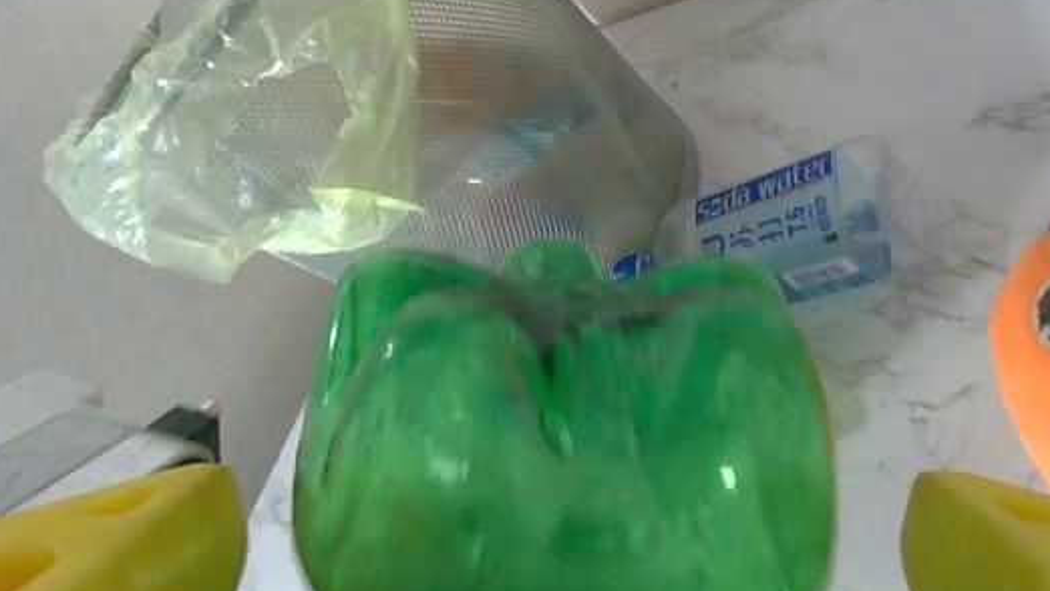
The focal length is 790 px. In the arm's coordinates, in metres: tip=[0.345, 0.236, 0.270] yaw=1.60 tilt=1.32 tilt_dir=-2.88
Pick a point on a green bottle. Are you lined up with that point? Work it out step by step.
Green bottle: at (566, 469)
Going straight down, the gripper lands at: (573, 510)
Error right in the picture: about 0.009 m
Error up in the picture: about -0.001 m
Picture right, in the arm's axes = (cos(yaw), sin(yaw)) = (cos(1.60), sin(1.60)) = (-0.029, 1.000)
Picture up, in the arm's axes = (-sin(yaw), cos(yaw)) = (-1.000, -0.029)
Move = error right * picture right + error up * picture up = 0.009 * (-0.029, 1.000) + (-0.001) * (-1.000, -0.029) = (0.001, 0.009) m
New position = tip + move = (0.345, 0.236) + (0.001, 0.009) = (0.346, 0.245) m
Length of the move = sqrt(0.001^2 + 0.009^2) = 0.009 m
Lined up (within 0.02 m)? 0.009 < 0.02, so yes
